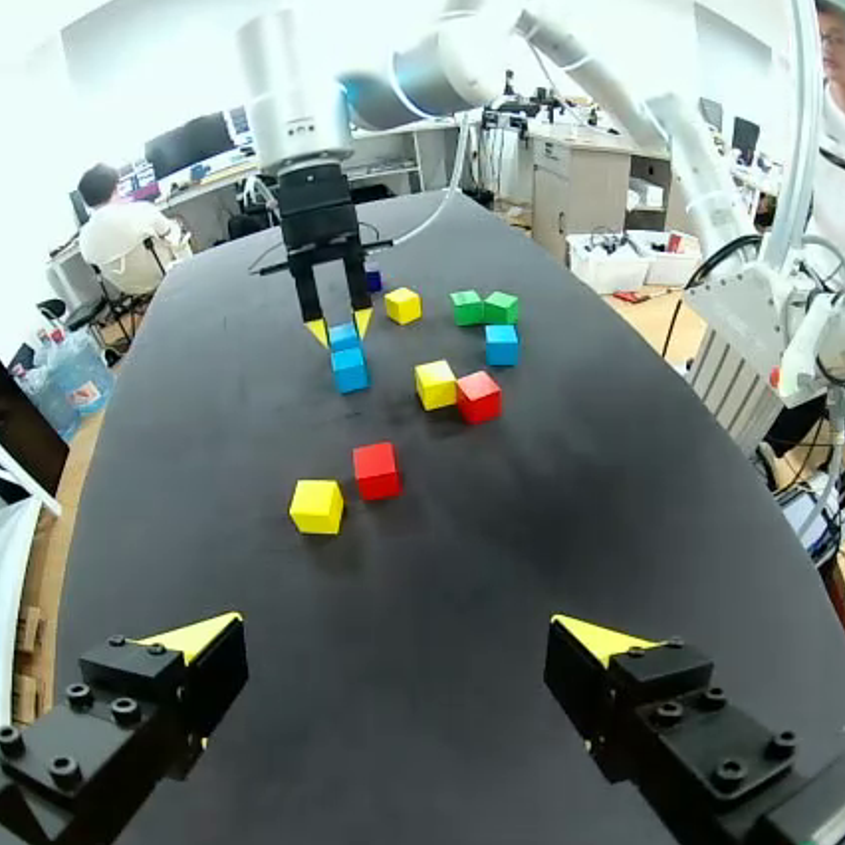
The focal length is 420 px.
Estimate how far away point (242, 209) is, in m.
1.962
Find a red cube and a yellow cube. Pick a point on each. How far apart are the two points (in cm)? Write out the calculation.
Red cube: at (377, 471), depth ~ 31.2 cm
Yellow cube: at (320, 500), depth ~ 30.2 cm
Gap across the image ~ 4.7 cm
Depth gap = 31.2 - 30.2 = 1.0 cm
Total distance = sqrt(gap across the image**2 + depth gap**2) = sqrt(4.7**2 + 1.0**2) = 4.8 cm
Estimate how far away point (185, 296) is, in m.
0.647
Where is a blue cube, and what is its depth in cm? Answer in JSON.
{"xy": [500, 336], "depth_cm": 39.2}
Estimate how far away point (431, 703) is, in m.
0.232
